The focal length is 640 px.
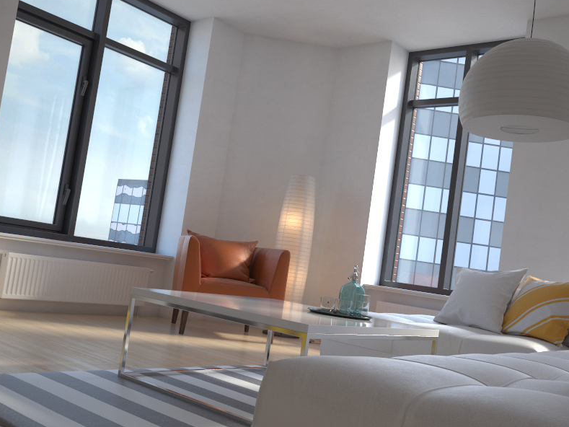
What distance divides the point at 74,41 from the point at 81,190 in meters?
1.33

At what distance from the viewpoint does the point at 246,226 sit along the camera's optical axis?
6.53 meters

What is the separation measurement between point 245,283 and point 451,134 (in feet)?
8.44

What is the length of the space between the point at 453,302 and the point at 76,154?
3.50 m

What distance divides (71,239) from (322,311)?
128 inches

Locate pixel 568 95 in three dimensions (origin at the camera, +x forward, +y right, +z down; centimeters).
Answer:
(287, 125, -52)

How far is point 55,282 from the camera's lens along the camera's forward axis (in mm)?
5192

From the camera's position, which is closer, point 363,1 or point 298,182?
point 363,1

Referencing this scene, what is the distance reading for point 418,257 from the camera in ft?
20.7

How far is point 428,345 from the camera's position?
11.9ft

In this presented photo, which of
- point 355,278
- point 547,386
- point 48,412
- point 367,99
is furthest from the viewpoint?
point 367,99

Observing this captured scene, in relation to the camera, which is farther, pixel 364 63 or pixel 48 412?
pixel 364 63

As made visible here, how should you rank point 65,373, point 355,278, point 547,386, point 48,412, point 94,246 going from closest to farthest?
point 547,386 → point 48,412 → point 65,373 → point 355,278 → point 94,246

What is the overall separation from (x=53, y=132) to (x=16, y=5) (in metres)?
1.17

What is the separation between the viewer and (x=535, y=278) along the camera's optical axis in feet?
13.8

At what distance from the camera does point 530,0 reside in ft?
16.8

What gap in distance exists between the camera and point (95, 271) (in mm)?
5477

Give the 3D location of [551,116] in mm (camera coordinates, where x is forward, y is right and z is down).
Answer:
(2876, 1178, -428)

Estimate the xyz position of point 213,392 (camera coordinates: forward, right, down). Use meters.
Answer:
(3.00, -0.33, 0.85)

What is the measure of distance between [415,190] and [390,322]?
341cm

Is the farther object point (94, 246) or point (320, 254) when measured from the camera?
point (320, 254)

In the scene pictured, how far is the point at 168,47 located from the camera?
650 cm

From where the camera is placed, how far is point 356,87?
6.53 m
